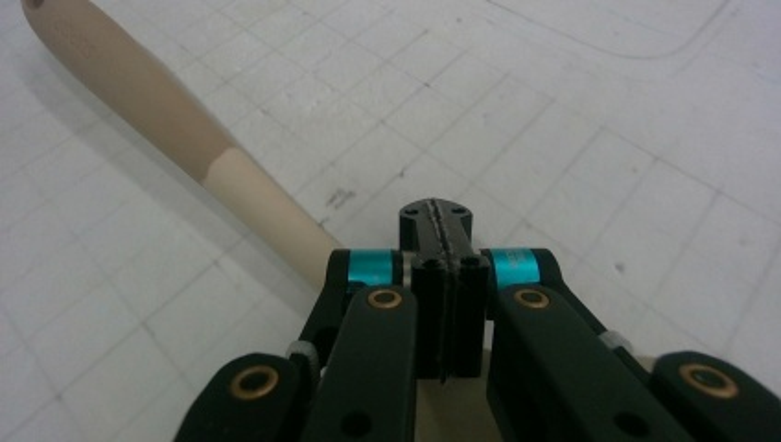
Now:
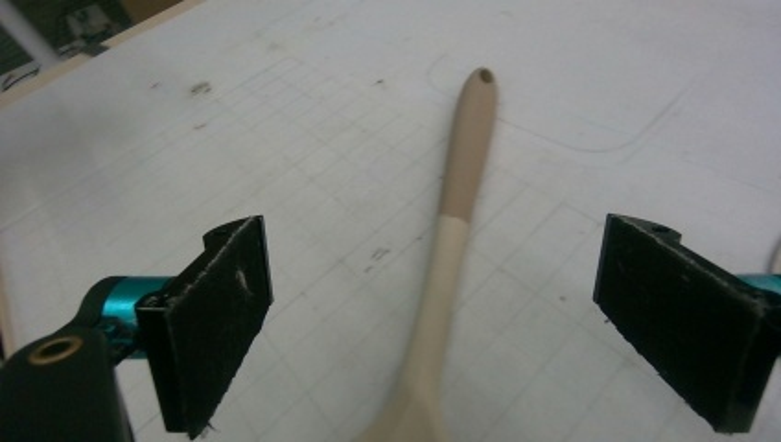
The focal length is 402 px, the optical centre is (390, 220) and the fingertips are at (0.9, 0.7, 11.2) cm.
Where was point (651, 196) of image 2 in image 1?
[719, 121]
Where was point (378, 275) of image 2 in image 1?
[341, 231]
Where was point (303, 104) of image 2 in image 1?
out of view
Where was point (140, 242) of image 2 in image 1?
out of view
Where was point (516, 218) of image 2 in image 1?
[541, 147]
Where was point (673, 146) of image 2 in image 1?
[738, 55]
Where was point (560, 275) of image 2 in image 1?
[613, 230]
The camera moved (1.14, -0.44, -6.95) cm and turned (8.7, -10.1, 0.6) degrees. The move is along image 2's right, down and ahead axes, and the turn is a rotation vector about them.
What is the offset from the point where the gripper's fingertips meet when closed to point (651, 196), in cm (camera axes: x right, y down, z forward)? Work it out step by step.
Same point in image 1: (719, 121)
Lens distortion: small
Corrected for the turn = (719, 121) rotated by (-8.7, 10.1, -0.6) degrees = (845, 168)
Shift in x = 845 - 651 = 194 px
Pixels from centre = 845 - 390 = 455 px
Depth = (focal length * move right - pixels from centre * move ahead) / shift = (402 * 1.14 - 455 * (-6.95)) / 194 = (458.28 - (-3162.25)) / 194 = 3620.53 / 194 = 18.7 cm
Right of the camera: about 12.3 cm
Down from the camera: about -1.1 cm
Offset = (right, down, depth) - fingertips = (12.3, -1.1, 18.7) - (0.9, 0.7, 11.2) = (11.4, -1.8, 7.5) cm
If I closed now, would that point be between the fingertips? no
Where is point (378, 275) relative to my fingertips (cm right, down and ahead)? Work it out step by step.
Same point in image 1: (341, 231)
Lens distortion: small
Corrected for the turn = (341, 231) rotated by (-8.7, 10.1, -0.6) degrees = (412, 293)
Shift in x = 412 - 378 = 34 px
Pixels from centre = 412 - 390 = 22 px
Depth = (focal length * move right - pixels from centre * move ahead) / shift = (402 * 1.14 - 22 * (-6.95)) / 34 = (458.28 - (-152.9)) / 34 = 611.18 / 34 = 18.0 cm
Right of the camera = (x - centre x) * depth / focal length = (378 - 390) * 18.0 / 402 = -0.5 cm
Down from the camera = (y - centre y) * depth / focal length = (275 - 220) * 18.0 / 402 = 2.5 cm
Offset = (right, down, depth) - fingertips = (-0.5, 2.5, 18.0) - (0.9, 0.7, 11.2) = (-1.4, 1.8, 6.8) cm
If I closed now, would that point be between the fingertips? no
